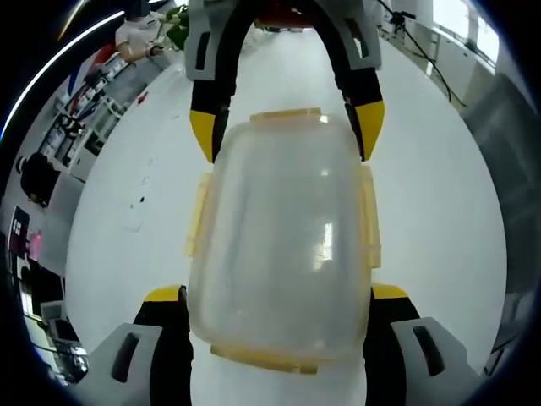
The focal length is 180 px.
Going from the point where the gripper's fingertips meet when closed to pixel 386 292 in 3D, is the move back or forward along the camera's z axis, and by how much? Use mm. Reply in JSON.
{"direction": "back", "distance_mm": 46}

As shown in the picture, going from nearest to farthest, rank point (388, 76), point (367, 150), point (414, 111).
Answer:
point (367, 150) → point (414, 111) → point (388, 76)

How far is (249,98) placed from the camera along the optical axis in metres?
0.279

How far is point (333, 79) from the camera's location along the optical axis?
10.18 inches

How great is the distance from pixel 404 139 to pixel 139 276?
1.355 ft

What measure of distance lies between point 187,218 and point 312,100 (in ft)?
0.816

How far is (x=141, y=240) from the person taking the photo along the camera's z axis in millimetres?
213

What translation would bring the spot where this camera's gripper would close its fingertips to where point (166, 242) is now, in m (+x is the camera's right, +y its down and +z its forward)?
(-0.140, 0.000, 0.076)

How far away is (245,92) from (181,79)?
1.315 ft

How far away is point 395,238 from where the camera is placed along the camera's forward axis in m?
0.143

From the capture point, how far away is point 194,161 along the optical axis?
24.4cm

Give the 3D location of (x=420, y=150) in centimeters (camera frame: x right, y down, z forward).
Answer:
(19.0, -6.9, 16.9)

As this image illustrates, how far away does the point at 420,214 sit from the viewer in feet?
0.471

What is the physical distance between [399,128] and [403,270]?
0.602ft

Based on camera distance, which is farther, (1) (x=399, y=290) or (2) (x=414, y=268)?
(2) (x=414, y=268)

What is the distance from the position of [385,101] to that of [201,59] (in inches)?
10.70

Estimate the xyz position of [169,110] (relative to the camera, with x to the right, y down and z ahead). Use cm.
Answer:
(-27.3, -24.2, 36.0)

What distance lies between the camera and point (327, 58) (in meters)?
0.303

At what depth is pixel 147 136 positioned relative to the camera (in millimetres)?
337

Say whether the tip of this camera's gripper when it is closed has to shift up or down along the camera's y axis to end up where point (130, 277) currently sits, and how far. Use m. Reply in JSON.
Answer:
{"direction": "down", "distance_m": 0.064}

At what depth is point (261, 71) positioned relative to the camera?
1.060 ft

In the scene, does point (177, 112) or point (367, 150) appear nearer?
point (367, 150)

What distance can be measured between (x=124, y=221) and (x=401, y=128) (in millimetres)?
474

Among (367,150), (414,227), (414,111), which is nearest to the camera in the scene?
(367,150)

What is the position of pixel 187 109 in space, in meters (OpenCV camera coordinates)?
(-0.197, -0.211, 0.328)

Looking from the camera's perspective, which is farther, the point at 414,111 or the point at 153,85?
the point at 153,85

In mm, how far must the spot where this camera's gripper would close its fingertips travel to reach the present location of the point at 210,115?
119
